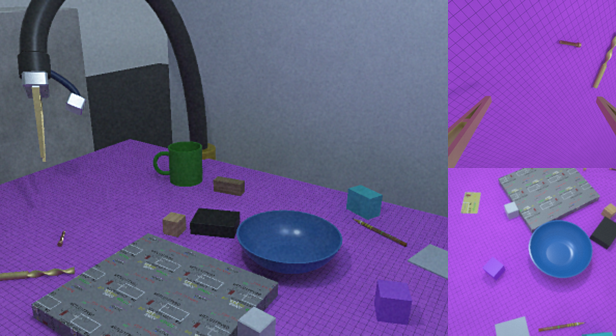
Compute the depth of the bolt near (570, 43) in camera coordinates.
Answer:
22.3 cm
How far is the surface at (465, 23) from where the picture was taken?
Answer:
16.8 cm
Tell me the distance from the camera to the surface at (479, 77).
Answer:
20.5 cm
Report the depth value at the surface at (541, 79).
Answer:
24.6 cm
